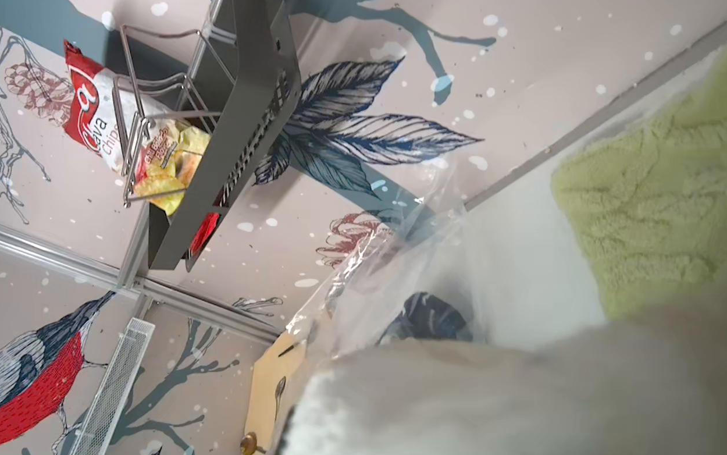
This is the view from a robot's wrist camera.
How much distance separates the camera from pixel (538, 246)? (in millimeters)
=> It's about 478 millimeters away.
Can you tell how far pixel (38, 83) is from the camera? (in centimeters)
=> I'd estimate 52 centimeters.
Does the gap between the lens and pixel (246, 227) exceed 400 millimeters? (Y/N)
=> Y.
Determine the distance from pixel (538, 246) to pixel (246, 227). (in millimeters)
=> Best guess: 521 millimeters.
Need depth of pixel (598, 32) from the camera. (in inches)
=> 18 inches or so.
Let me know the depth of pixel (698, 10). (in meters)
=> Its depth is about 0.43 meters.
